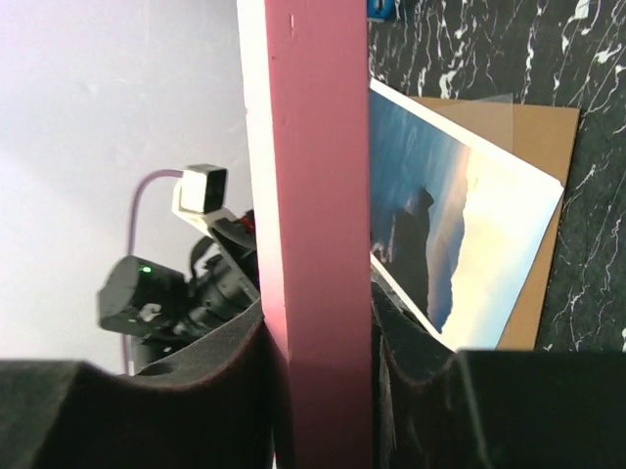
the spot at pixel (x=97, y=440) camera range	2 in
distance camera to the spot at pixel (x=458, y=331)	22 in
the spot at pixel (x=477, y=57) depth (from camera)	18 in
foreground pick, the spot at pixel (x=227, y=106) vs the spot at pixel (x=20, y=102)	The spot at pixel (x=20, y=102)
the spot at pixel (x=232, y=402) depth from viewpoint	3 in
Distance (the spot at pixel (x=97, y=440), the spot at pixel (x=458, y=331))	22 in
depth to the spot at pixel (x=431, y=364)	3 in
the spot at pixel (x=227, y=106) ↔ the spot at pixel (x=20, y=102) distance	11 in
